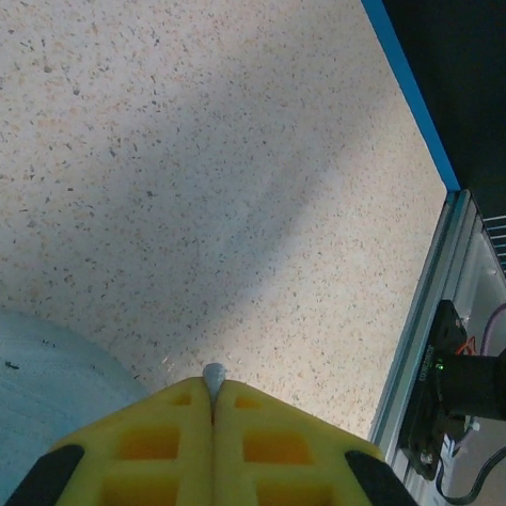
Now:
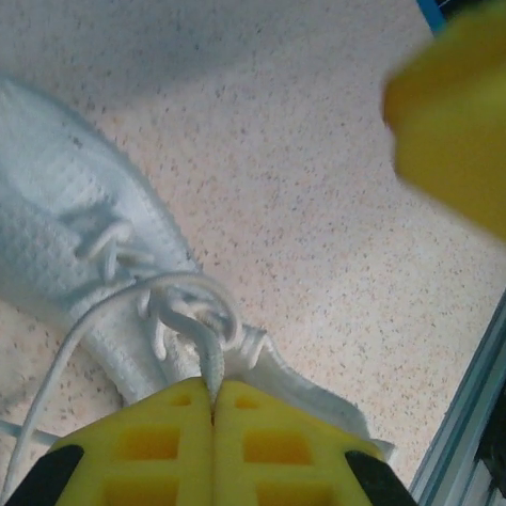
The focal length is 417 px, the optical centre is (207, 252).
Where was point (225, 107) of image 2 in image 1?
[124, 168]
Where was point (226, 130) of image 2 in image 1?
[129, 200]
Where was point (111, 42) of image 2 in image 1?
out of view
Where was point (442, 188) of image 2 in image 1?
moved
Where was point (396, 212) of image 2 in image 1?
[323, 230]
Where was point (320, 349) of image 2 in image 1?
hidden
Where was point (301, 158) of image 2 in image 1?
[221, 204]
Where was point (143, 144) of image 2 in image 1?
[22, 261]
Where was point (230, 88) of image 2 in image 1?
[127, 139]
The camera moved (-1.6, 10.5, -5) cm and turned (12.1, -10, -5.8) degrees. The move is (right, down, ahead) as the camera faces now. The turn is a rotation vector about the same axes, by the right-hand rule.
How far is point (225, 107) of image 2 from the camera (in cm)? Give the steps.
In image 1: (124, 168)
Lens distortion: small
With the camera's turn undone = (124, 168) rotated by (-12.1, 10, 5.8) degrees = (203, 254)
Shift in y = 254 − 107 = 147 px
Pixels from centre = 254 − 252 = 2 px
Depth = (focal length × move down − pixels from centre × move ahead) / shift = (417 × 10.5 − 2 × (-5)) / 147 = (4378.5 − (-10)) / 147 = 4388.5 / 147 = 29.9 cm
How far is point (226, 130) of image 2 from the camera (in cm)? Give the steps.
In image 1: (129, 200)
Lens distortion: small
With the camera's turn undone = (129, 200) rotated by (-12.1, 10, 5.8) degrees = (204, 285)
Shift in y = 285 − 130 = 155 px
Pixels from centre = 285 − 252 = 33 px
Depth = (focal length × move down − pixels from centre × move ahead) / shift = (417 × 10.5 − 33 × (-5)) / 155 = (4378.5 − (-165)) / 155 = 4543.5 / 155 = 29.3 cm
